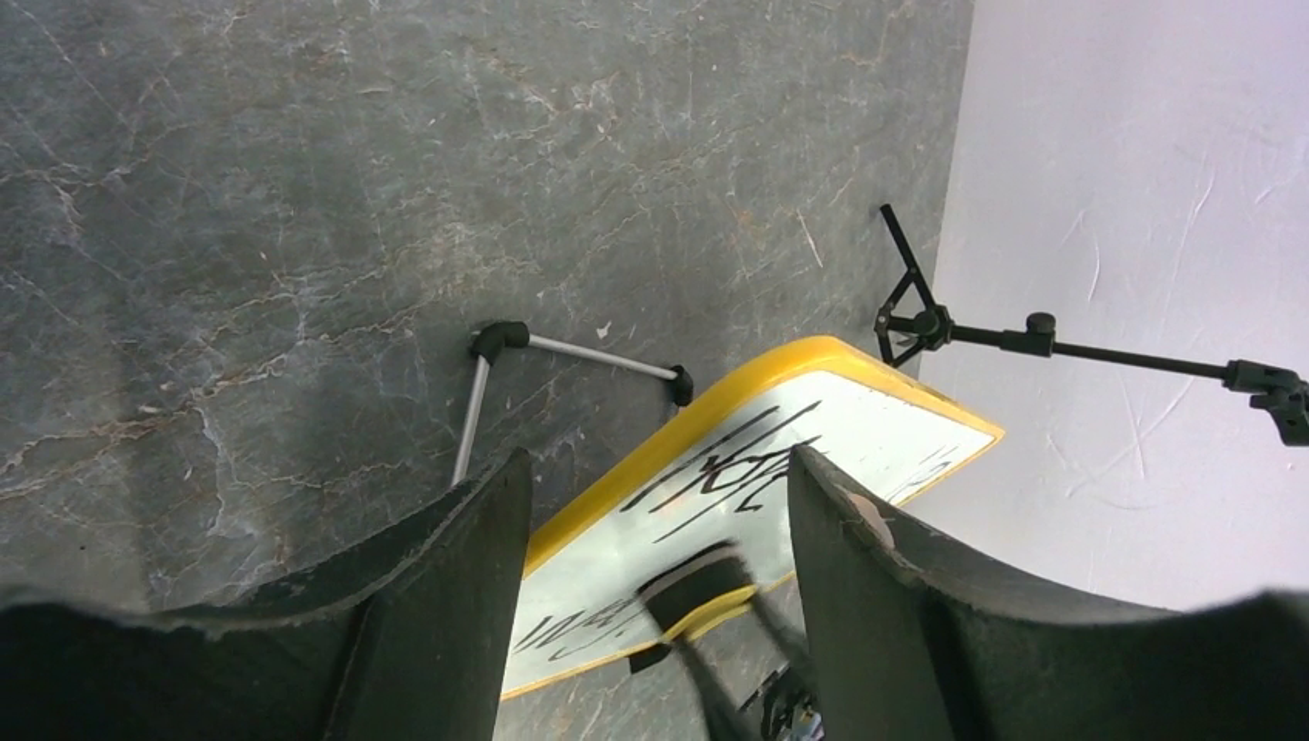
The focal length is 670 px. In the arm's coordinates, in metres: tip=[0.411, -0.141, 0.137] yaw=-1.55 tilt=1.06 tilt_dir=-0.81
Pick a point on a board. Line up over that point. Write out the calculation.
Board: at (693, 493)
Spot straight below the gripper: (656, 456)
Gap right in the image ≈ 0.014 m
Gap up in the image ≈ -0.014 m
Image right, in the arm's axes = (cos(yaw), sin(yaw)) = (cos(-1.55), sin(-1.55)) = (0.021, -1.000)
Image up, in the arm's axes = (-sin(yaw), cos(yaw)) = (1.000, 0.021)
Move = gap right × image right + gap up × image up = 0.014 × (0.021, -1.000) + (-0.014) × (1.000, 0.021) = (-0.014, -0.014) m
New position = tip + move = (0.411, -0.141) + (-0.014, -0.014) = (0.397, -0.155) m
Length of the move = √((-0.014)² + (-0.014)²) = 0.01980 m
Lined up before the move (within 0.02 m)? 0.01980 < 0.02, so yes
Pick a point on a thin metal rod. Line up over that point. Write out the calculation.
Thin metal rod: at (542, 343)
Spot straight below the gripper: (656, 456)
Gap right in the image ≈ 0.083 m (measured in the arm's xy plane; from this camera angle, the point appears left of the landing spot)
Gap up in the image ≈ -0.005 m (measured in the arm's xy plane; from this camera angle, the point appears above the landing spot)
Image right, in the arm's axes = (cos(yaw), sin(yaw)) = (cos(-1.55), sin(-1.55)) = (0.021, -1.000)
Image up, in the arm's axes = (-sin(yaw), cos(yaw)) = (1.000, 0.021)
Move = gap right × image right + gap up × image up = 0.083 × (0.021, -1.000) + (-0.005) × (1.000, 0.021) = (-0.003, -0.083) m
New position = tip + move = (0.411, -0.141) + (-0.003, -0.083) = (0.408, -0.224) m
Length of the move = √((-0.003)² + (-0.083)²) = 0.083 m
Lined up before the move (within 0.02 m)? 0.083 ≥ 0.02, so no
